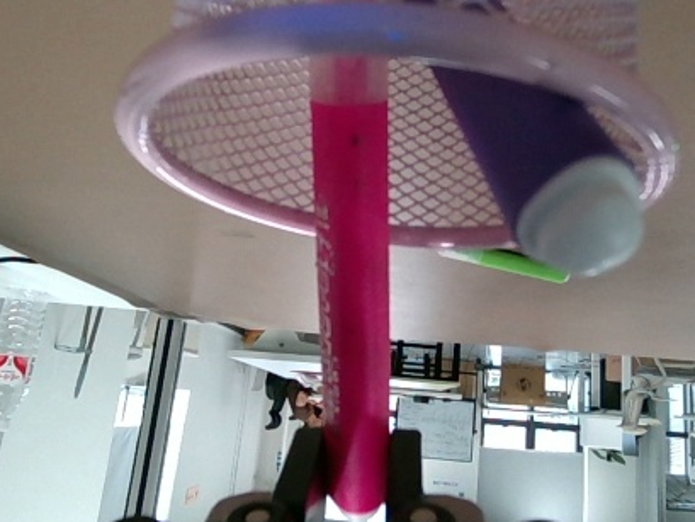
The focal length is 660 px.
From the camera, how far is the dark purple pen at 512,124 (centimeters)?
Roughly 8 cm.
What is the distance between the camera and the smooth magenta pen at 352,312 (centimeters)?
That's 12 cm.
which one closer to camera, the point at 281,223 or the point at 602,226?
The point at 602,226, I think.
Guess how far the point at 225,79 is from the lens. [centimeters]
Depth: 12 cm.
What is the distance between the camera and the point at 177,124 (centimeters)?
Maybe 11 cm.
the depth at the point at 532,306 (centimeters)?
It's 76 cm away.
